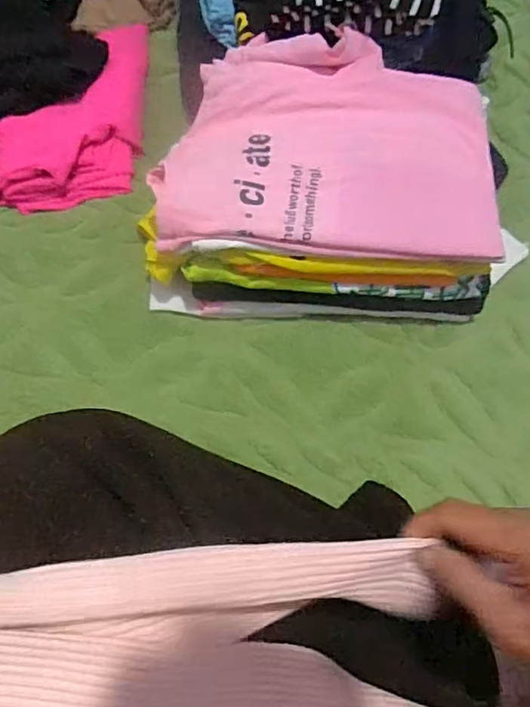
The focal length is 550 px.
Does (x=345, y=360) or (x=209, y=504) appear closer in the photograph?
(x=209, y=504)

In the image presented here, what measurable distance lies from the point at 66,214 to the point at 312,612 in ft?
1.48

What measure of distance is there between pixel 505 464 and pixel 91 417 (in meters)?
0.33

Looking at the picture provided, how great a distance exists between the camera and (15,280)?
53.1 centimetres

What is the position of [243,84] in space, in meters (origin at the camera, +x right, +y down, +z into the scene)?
(-0.019, -0.240, 0.495)

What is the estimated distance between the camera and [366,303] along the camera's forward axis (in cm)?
47.9

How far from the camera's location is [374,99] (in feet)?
1.62

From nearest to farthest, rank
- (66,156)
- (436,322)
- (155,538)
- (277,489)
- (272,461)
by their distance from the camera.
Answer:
(155,538)
(277,489)
(272,461)
(436,322)
(66,156)

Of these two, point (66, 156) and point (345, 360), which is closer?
point (345, 360)

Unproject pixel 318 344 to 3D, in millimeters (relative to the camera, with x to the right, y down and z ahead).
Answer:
(48, -8, 495)

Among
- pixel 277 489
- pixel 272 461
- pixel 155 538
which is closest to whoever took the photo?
pixel 155 538

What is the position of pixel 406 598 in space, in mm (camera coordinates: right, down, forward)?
(79, 137, 308)

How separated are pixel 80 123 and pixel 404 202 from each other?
355mm

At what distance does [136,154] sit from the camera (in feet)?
1.98

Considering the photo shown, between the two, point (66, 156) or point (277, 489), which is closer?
point (277, 489)

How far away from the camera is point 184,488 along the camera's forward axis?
375 mm

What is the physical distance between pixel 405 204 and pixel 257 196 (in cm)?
11.9

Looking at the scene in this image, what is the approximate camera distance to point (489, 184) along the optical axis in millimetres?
455

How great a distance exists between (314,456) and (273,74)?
1.104ft

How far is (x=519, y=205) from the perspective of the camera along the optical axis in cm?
58.4

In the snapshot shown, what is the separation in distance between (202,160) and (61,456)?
0.27 metres

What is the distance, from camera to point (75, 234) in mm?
563

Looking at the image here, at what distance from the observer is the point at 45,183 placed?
557 mm
